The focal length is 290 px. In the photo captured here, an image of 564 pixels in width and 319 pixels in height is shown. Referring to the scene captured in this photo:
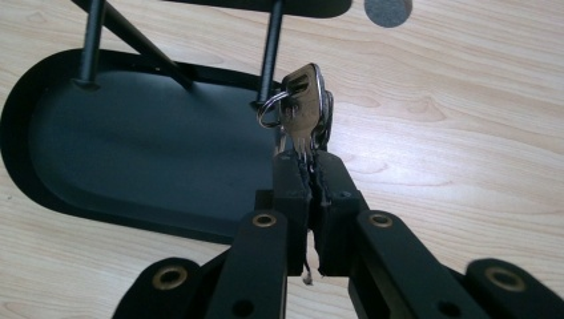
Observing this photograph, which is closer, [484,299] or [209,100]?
[484,299]

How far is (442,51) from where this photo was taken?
0.289 metres

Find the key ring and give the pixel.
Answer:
[270, 109]

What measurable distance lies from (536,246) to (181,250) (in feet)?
1.115

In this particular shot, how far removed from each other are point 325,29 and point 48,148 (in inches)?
11.86

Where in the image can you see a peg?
(270, 55)

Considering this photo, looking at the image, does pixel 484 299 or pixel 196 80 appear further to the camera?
pixel 196 80

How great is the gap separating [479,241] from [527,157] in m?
0.095

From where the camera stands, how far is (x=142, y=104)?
0.288m

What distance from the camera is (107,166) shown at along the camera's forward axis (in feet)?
0.933

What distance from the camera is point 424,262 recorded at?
58mm

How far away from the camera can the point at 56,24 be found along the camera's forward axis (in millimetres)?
296

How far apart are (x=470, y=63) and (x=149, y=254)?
36.8 cm

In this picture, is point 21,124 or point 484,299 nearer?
point 484,299

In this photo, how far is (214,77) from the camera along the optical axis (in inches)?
11.25

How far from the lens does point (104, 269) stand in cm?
27.7

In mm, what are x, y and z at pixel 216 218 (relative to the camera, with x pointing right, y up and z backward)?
(-63, -57, -279)

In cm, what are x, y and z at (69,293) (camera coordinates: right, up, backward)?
(-20.3, -12.9, -27.6)

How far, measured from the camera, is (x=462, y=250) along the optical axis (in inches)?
10.82
